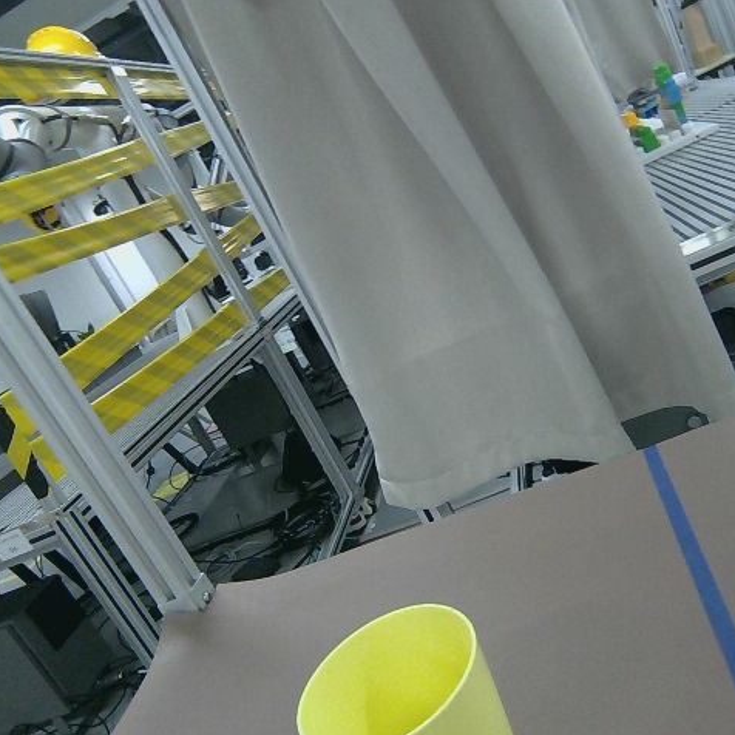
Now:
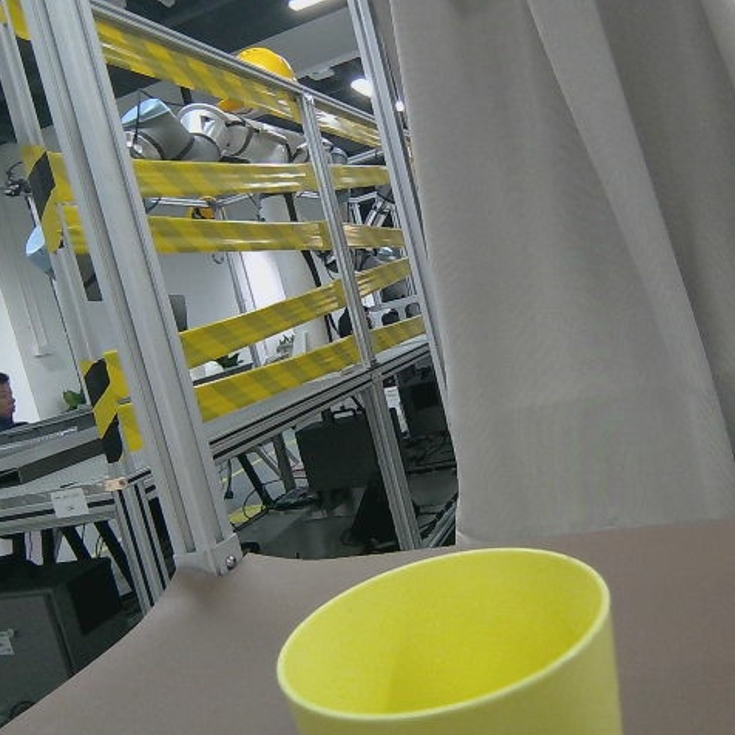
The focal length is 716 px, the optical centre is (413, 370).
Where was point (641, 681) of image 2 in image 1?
[528, 629]
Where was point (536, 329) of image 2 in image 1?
[405, 290]
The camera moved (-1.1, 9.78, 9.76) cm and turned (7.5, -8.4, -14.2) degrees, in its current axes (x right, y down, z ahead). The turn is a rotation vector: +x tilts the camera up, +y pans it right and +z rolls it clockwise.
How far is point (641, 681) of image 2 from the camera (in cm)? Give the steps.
In image 1: (528, 629)
Lens distortion: small
Corrected for the turn = (528, 629) rotated by (-7.5, 8.4, 14.2) degrees = (562, 786)
Disparity in y = 786 − 681 = 105 px
Pixels from centre = 786 − 370 = 416 px
Depth = (focal length × move down − pixels from centre × move ahead) ÷ disparity = (716 × 9.78 − 416 × 9.76) ÷ 105 = (7002.48 − 4060.16) ÷ 105 = 2942.32 ÷ 105 = 28.0 cm
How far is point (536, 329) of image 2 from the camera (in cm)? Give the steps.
In image 1: (405, 290)
Lens distortion: small
Corrected for the turn = (405, 290) rotated by (-7.5, 8.4, 14.2) degrees = (518, 396)
Disparity in y = 396 − 329 = 67 px
Pixels from centre = 396 − 370 = 26 px
Depth = (focal length × move down − pixels from centre × move ahead) ÷ disparity = (716 × 9.78 − 26 × 9.76) ÷ 67 = (7002.48 − 253.76) ÷ 67 = 6748.72 ÷ 67 = 100.7 cm
